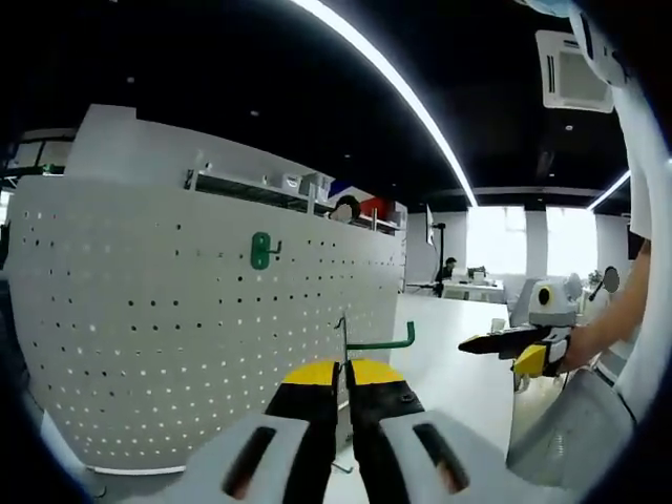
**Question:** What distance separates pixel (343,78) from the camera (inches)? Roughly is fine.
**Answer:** Its depth is about 67 inches.

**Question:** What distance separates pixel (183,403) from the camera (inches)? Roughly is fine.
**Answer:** Its depth is about 7 inches.

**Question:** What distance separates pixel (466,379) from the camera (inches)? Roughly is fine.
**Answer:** Its depth is about 18 inches.

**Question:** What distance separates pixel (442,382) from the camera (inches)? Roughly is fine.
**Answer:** Its depth is about 19 inches.

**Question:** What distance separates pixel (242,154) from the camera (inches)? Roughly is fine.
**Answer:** Its depth is about 101 inches.

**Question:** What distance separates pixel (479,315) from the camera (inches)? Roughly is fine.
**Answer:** Its depth is about 46 inches.

